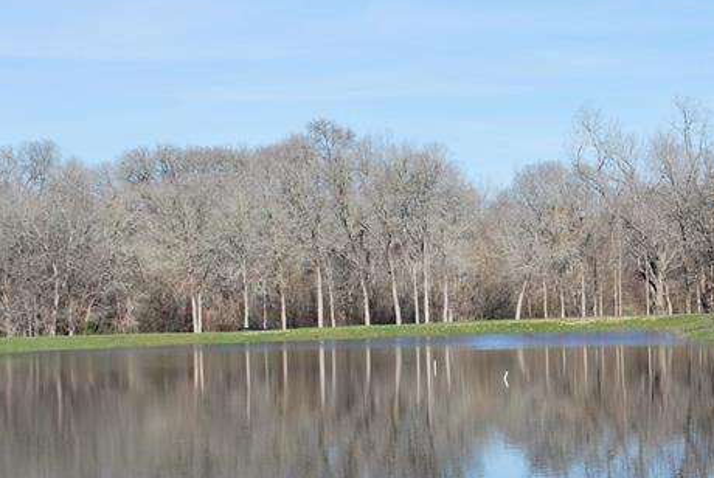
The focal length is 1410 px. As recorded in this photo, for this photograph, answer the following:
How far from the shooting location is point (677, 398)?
103ft

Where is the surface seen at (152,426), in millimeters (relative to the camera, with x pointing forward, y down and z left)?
(29324, 3822, 4136)

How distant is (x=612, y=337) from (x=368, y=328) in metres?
16.8

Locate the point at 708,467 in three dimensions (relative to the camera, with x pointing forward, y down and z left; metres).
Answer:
(19.98, 3.32, -5.07)

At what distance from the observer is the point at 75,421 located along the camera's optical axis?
102 feet

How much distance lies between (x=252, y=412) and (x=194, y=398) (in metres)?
5.05

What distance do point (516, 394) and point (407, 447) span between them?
10.5m

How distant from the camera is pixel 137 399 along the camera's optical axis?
36.5 m

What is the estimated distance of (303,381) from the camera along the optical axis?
1669 inches

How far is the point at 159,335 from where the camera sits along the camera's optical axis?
78070 millimetres

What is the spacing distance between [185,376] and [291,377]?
4.19 meters

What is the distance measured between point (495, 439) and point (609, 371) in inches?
684

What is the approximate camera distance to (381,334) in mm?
76463

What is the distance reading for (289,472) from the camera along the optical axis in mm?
21400

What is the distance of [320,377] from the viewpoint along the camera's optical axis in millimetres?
43764

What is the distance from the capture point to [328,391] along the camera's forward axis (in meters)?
37.5

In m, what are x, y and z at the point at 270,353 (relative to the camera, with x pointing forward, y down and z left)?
(63.78, 5.11, 3.82)
